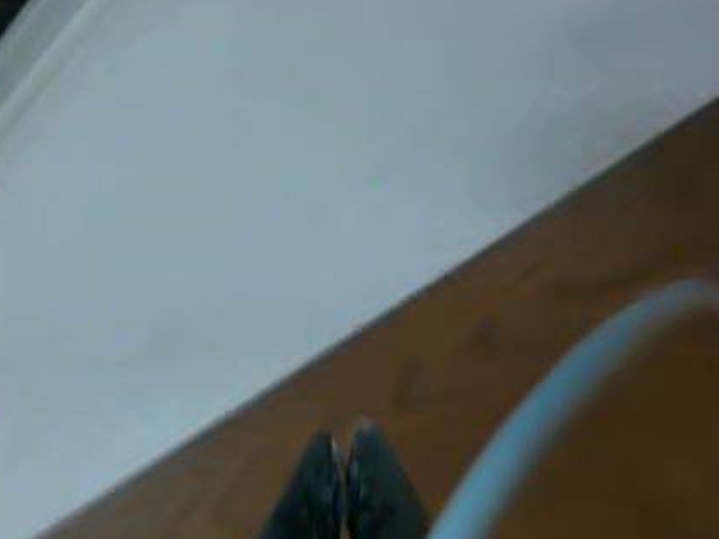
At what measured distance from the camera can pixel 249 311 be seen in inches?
20.26

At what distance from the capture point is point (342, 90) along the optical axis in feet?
1.216

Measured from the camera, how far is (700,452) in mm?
354

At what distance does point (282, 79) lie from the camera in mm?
354

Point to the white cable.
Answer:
(592, 375)

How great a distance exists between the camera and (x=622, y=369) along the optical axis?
403 mm

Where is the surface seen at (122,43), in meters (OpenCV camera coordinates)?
(-0.137, -0.130, 0.315)

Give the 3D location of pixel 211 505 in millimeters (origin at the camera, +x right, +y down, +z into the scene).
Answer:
(-159, 254, 586)

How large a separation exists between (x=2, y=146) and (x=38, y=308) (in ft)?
0.519

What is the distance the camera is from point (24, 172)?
0.358 m

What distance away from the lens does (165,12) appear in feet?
1.011

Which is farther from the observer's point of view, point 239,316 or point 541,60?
point 239,316

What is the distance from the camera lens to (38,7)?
0.304 metres

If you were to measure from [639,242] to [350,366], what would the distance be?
27.7 cm

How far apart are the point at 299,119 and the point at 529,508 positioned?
0.317 metres

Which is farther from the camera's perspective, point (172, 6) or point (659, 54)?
point (659, 54)

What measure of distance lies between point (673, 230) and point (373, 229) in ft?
0.743
